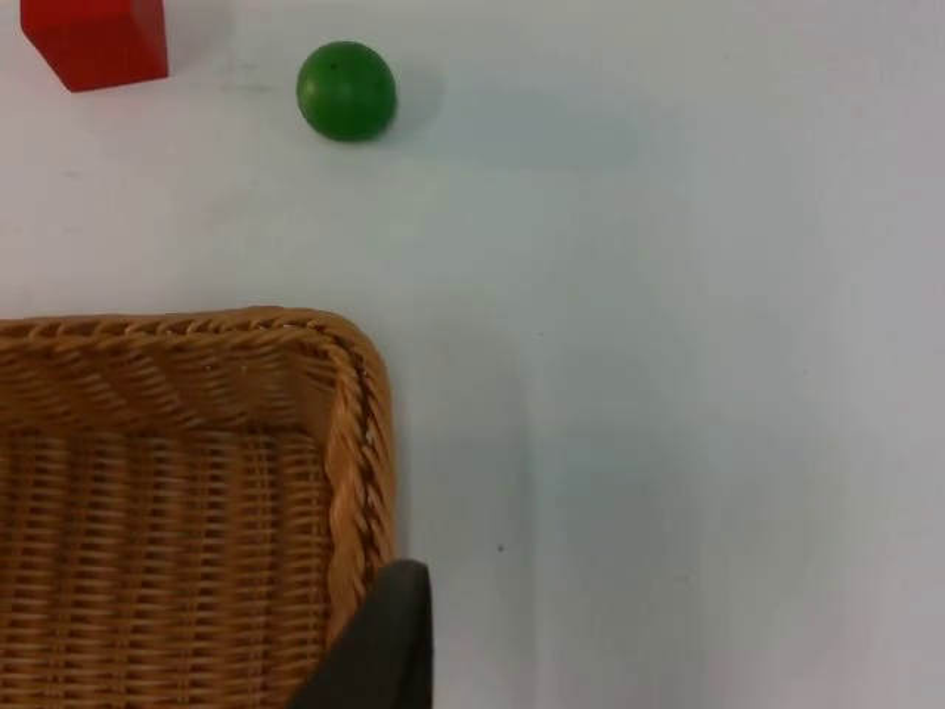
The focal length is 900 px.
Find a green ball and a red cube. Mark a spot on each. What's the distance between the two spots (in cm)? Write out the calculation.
Green ball: pixel (347, 90), depth ≈ 40.2 cm
Red cube: pixel (95, 42), depth ≈ 41.5 cm
Difference across the image ≈ 12.0 cm
Depth difference = 41.5 − 40.2 = 1.3 cm
Total distance = √(difference across the image² + depth difference²) = √(12.0² + 1.3²) = 12.1 cm
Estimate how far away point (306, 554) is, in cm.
35.8
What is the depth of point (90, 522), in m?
0.366
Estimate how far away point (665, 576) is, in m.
0.358
